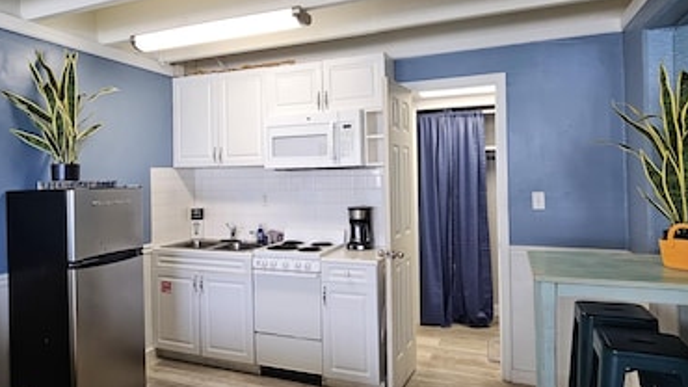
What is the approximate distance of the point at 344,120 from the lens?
333cm

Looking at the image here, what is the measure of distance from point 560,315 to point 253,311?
2101 millimetres

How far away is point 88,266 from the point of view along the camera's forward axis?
2.41m

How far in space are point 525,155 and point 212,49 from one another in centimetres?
249

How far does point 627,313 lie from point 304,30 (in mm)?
2623

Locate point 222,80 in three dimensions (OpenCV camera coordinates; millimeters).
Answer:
(-1019, -930, 3740)

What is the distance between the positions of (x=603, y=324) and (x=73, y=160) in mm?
2916

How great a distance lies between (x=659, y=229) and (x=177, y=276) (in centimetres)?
314

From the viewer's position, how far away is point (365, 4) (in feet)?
10.9

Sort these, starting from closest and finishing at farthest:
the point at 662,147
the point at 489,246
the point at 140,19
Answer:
the point at 662,147
the point at 140,19
the point at 489,246

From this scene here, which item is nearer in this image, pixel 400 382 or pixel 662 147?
pixel 662 147

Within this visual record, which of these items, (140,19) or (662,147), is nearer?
(662,147)

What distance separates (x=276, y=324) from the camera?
3.42 m

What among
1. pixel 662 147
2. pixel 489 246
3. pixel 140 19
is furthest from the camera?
pixel 489 246

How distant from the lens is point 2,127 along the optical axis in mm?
2487

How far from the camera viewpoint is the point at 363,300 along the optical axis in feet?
10.6

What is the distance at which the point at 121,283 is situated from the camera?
105 inches

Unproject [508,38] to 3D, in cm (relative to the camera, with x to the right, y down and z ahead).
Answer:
(116, -114, 359)

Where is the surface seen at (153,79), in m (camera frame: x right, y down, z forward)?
(-1.63, -0.97, 3.76)

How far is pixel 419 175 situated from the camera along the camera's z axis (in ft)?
16.2

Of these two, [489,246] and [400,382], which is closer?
[400,382]

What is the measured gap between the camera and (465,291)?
491 centimetres

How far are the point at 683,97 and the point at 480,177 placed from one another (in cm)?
267
